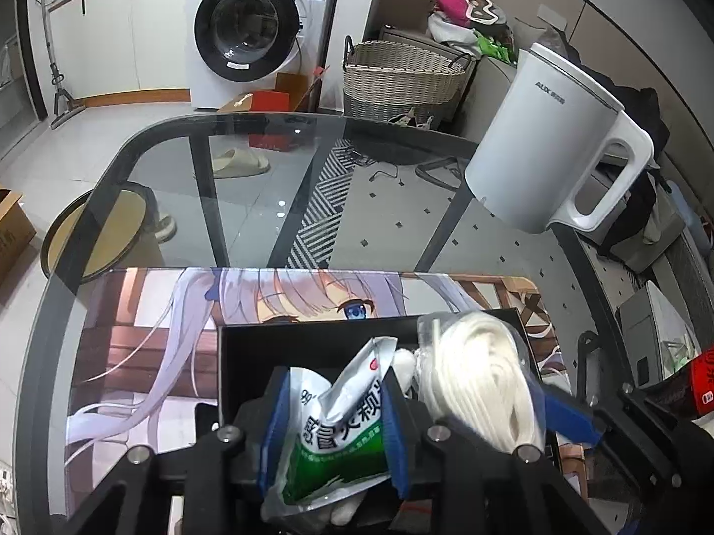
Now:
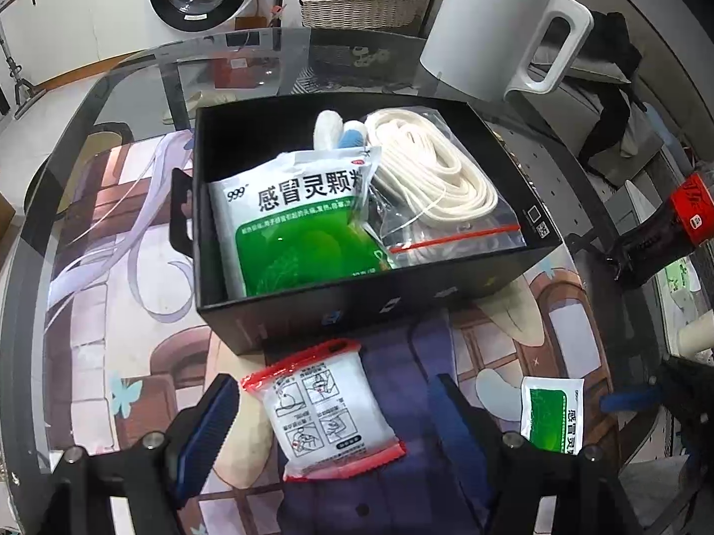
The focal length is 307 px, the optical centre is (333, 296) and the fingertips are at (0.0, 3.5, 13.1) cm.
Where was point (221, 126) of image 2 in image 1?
[242, 346]
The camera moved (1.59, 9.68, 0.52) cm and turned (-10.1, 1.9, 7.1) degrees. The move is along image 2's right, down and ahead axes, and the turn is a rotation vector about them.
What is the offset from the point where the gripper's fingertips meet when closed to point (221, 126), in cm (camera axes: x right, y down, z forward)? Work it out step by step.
Same point in image 1: (242, 346)
Lens distortion: too large to triangulate
Depth ≈ 13.9 cm
Right of the camera ≈ -6.0 cm
Down from the camera ≈ -9.2 cm
Offset = (right, down, depth) - fingertips = (-6.0, -9.2, 13.9) - (0.0, 3.5, 13.1) = (-6.0, -12.7, 0.8) cm
Between the fingers? no
